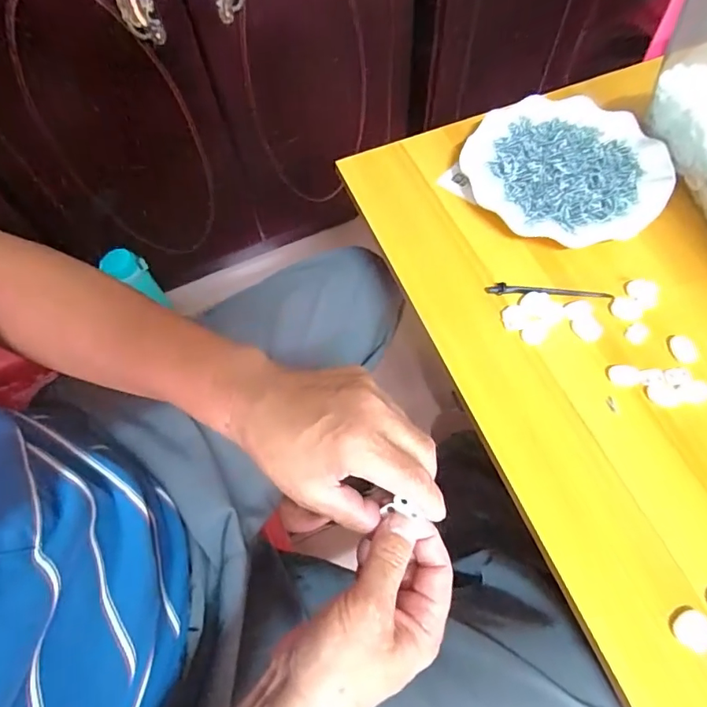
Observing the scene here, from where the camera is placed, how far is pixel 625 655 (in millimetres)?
301

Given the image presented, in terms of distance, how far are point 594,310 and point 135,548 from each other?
0.398 m

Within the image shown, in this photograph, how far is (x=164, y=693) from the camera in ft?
1.062

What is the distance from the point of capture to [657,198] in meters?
0.426

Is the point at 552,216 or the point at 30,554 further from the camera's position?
the point at 552,216

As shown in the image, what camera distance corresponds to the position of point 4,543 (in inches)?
9.53

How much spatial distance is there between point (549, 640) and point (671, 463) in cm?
15.4

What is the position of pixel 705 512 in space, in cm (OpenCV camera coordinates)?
(24.7, 11.1, 33.2)

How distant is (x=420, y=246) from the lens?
0.449 m

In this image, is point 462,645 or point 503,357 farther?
point 503,357

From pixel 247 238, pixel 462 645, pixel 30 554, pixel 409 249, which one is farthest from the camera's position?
pixel 247 238

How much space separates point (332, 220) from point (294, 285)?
0.503 m

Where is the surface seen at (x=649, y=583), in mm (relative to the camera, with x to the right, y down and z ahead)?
(197, 153, 314)

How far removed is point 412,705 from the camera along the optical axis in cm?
32.2

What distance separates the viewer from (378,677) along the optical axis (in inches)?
9.83

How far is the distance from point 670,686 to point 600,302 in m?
0.275

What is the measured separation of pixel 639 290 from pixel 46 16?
70.4 cm

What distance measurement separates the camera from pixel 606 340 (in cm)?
39.1

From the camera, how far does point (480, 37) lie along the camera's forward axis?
83.1 centimetres

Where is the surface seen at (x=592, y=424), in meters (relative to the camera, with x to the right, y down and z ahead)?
(0.183, 0.055, 0.363)

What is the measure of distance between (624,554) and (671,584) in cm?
3.0

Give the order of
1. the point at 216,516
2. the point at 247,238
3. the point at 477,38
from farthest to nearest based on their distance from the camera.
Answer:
the point at 247,238
the point at 477,38
the point at 216,516

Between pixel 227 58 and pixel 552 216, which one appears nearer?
pixel 552 216
